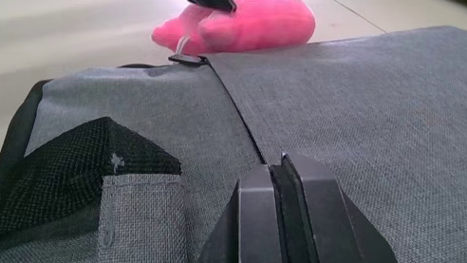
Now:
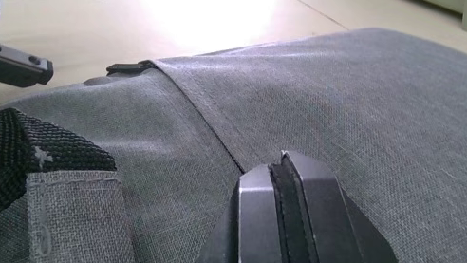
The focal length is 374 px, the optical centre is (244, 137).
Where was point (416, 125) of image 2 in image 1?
[443, 127]
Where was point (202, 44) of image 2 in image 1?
hidden
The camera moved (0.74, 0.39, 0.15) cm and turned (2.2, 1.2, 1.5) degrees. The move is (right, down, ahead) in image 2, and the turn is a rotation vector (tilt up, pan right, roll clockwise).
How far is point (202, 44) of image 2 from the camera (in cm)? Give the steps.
In image 1: hidden, so can't triangulate
Depth ≈ 29.6 cm
